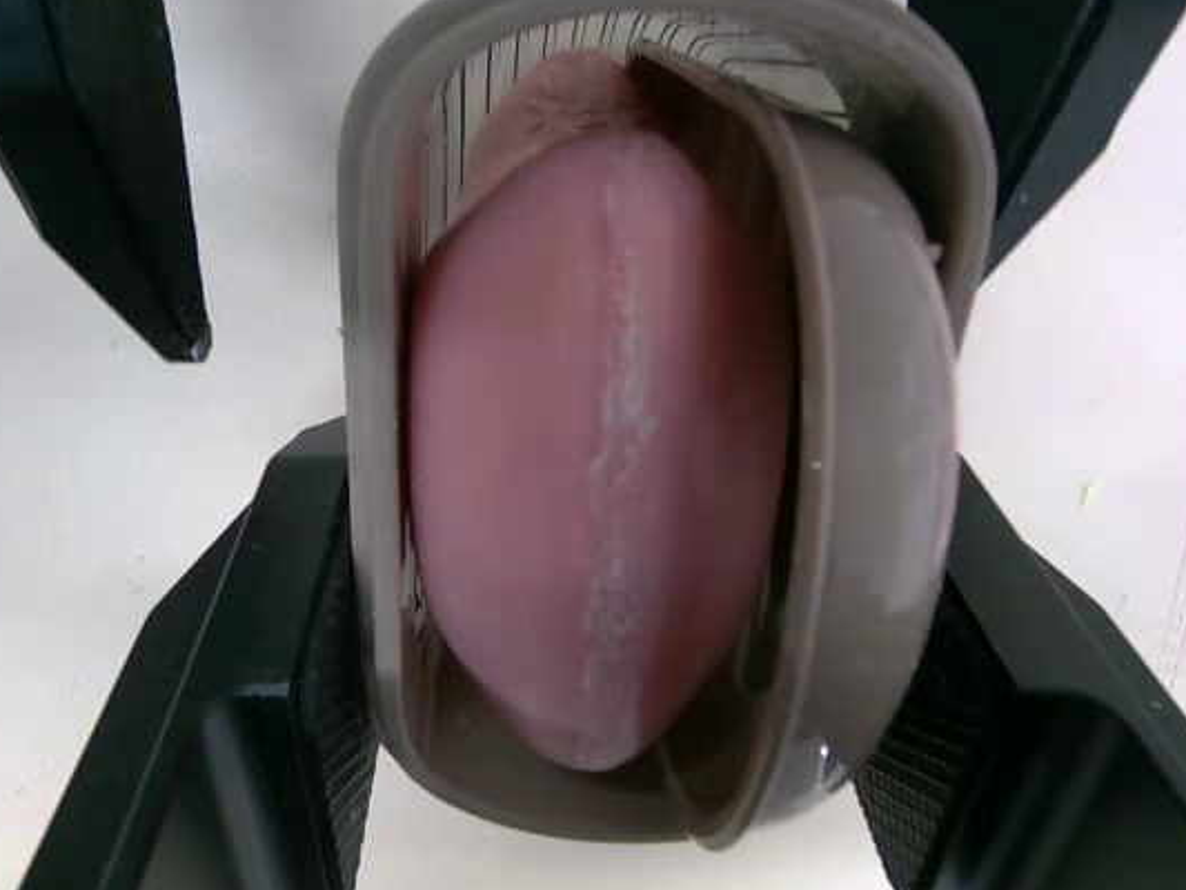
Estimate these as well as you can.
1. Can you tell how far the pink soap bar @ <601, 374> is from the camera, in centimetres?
~5.4 centimetres
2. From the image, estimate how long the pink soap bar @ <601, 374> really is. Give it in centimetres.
~5.4 centimetres
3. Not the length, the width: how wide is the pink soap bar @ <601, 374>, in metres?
~0.025 metres
